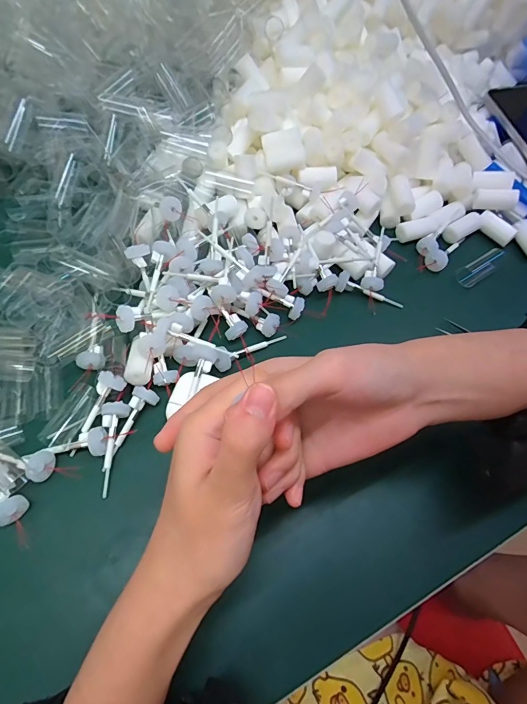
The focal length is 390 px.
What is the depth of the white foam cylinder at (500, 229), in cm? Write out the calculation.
Opposite edges: (481, 214), (514, 238)
Real size ≈ 4.3 cm
Size in pixels = √((514 - 481)² + (238 - 214)²) = 41 px
Distance = focal length · real size / size in pixels = 390 · 4.3 / 41 = 40.9 cm
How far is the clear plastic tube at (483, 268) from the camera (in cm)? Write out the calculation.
Opposite edges: (459, 283), (504, 251)
Real size ≈ 5.7 cm
Size in pixels = √((504 - 459)² + (283 - 251)²) = 55 px
Distance = focal length · real size / size in pixels = 390 · 5.7 / 55 = 40.4 cm
